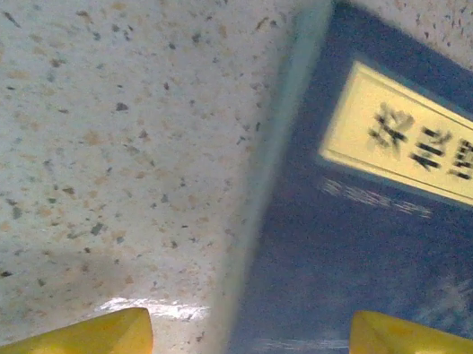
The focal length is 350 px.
(1) To head to the yellow label at <389, 133>, should the book at <387, 205> move down or up in the image?
Solution: up
(2) Which side of the frame must the yellow label at <389, 133> be shifted toward so it is in line with the gripper?
Solution: left
(3) Does the claw lie to the left of the book at <387, 205> here? Write 1 for yes and 0 for no.
Solution: 1
